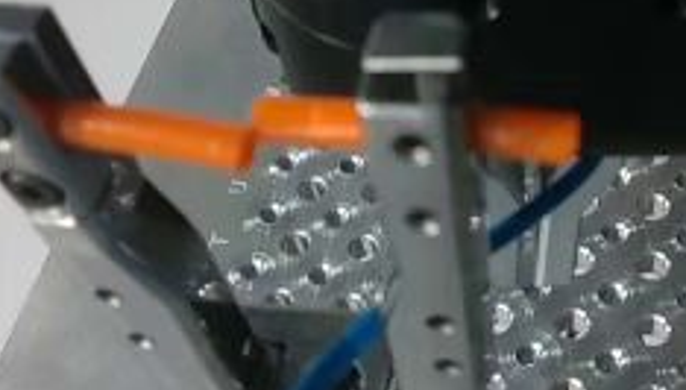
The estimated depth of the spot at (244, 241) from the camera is 26 centimeters.
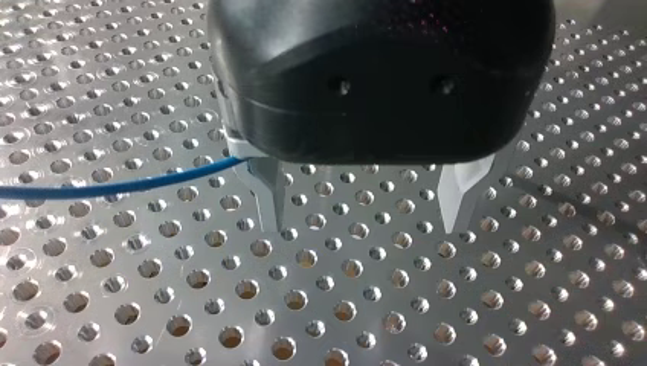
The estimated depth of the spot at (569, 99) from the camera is 29 centimeters.
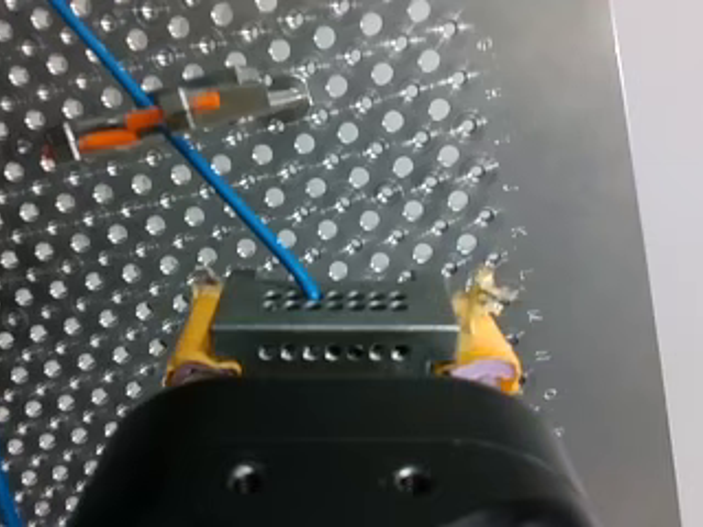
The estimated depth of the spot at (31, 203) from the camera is 32 centimeters.
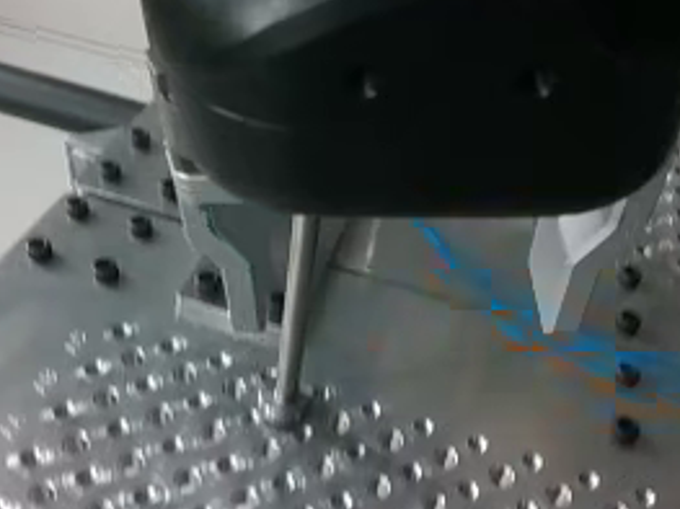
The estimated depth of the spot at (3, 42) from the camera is 178 centimeters.
